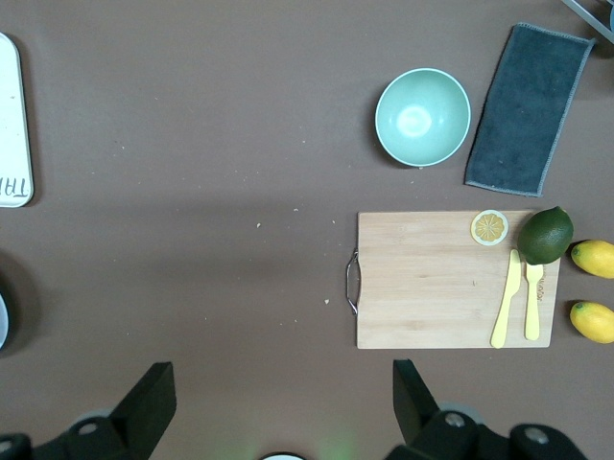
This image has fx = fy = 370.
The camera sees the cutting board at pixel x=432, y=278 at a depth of 60.6 centimeters.
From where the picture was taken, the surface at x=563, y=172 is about 57.8 centimeters away.
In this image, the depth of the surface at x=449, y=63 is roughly 55.1 centimeters.
